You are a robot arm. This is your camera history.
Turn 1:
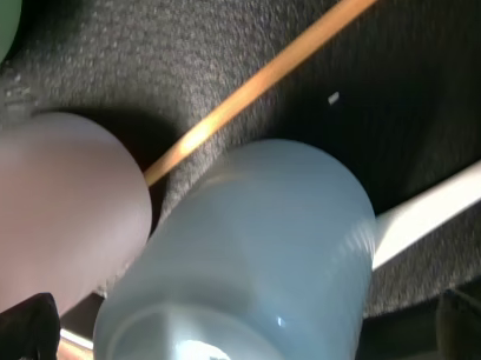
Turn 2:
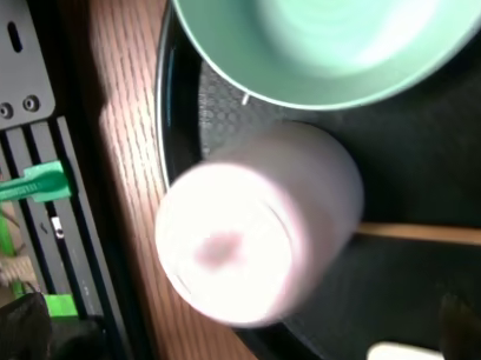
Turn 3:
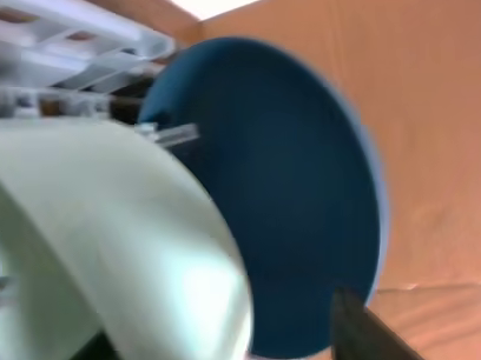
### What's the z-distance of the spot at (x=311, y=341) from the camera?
It's 22.1 cm away.

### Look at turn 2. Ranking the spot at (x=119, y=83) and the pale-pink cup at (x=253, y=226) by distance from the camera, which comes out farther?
The spot at (x=119, y=83) is more distant.

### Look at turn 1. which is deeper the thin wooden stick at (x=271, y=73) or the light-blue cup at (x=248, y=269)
The thin wooden stick is further.

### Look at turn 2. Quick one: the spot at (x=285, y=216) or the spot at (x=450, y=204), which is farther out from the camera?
The spot at (x=450, y=204) is the more distant one.

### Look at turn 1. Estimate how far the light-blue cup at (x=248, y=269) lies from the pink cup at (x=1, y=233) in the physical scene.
The distance is about 6.9 cm.

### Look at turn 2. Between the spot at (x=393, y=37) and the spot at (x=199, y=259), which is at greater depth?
The more distant is the spot at (x=393, y=37).

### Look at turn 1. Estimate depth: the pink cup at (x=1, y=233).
Looks like 10.4 cm.

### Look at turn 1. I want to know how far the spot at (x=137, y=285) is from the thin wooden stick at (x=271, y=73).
It comes to 8.8 cm.

